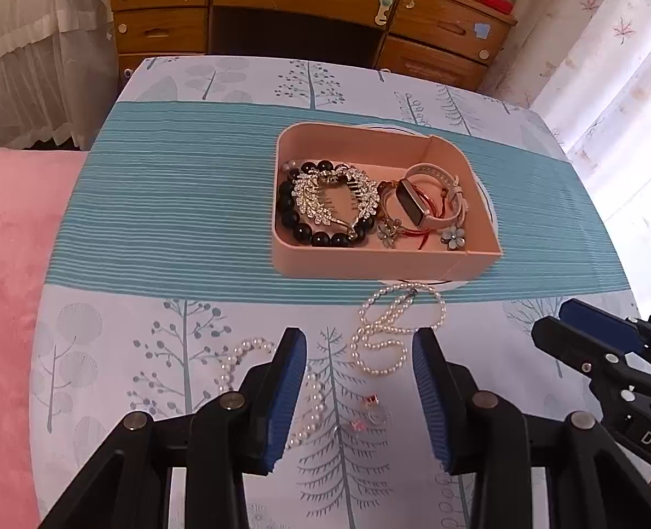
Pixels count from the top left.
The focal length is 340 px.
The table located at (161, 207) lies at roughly 0.261m from the camera.
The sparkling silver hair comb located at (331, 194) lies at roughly 0.295m from the camera.
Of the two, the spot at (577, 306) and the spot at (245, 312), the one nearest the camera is the spot at (577, 306).
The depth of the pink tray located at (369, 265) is 0.241m.
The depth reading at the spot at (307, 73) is 0.389m.
